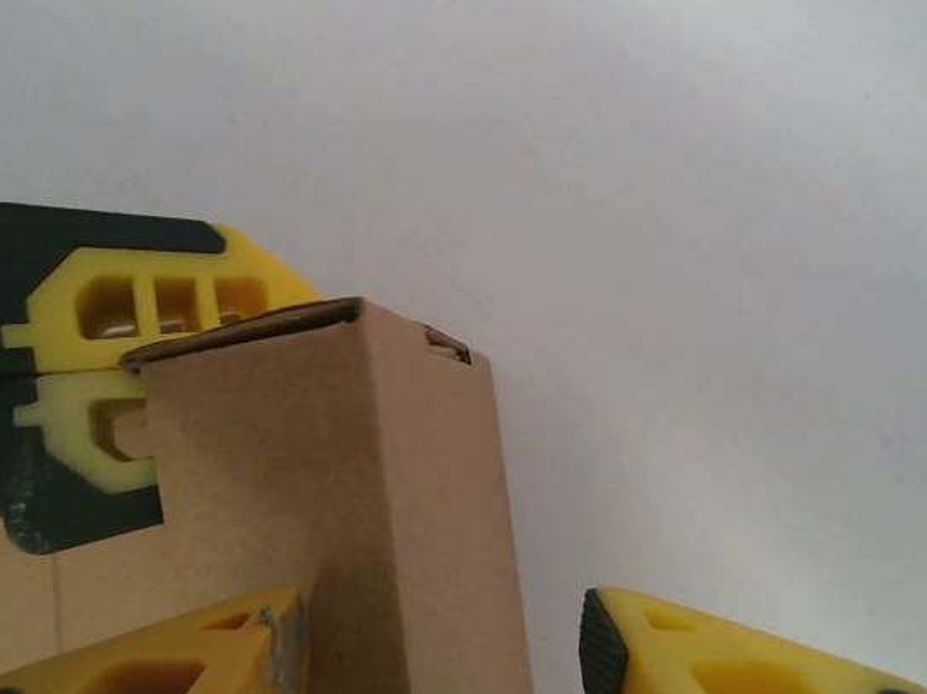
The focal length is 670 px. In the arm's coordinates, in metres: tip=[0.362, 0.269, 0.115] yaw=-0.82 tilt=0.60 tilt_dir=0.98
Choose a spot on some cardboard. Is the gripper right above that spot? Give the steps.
Cardboard: at (405, 526)
Going straight down, the gripper lands at: (494, 553)
Gap right in the image ≈ -0.008 m
Gap up in the image ≈ 0.012 m
Image right, in the arm's axes = (cos(yaw), sin(yaw)) = (cos(-0.82), sin(-0.82)) = (0.682, -0.731)
Image up, in the arm's axes = (-sin(yaw), cos(yaw)) = (0.731, 0.682)
Move = gap right × image right + gap up × image up = -0.008 × (0.682, -0.731) + 0.012 × (0.731, 0.682) = (0.003, 0.014) m
New position = tip + move = (0.362, 0.269) + (0.003, 0.014) = (0.365, 0.283) m
Length of the move = √(0.003² + 0.014²) = 0.014 m
Lined up (within 0.02 m)? 0.014 < 0.02, so yes
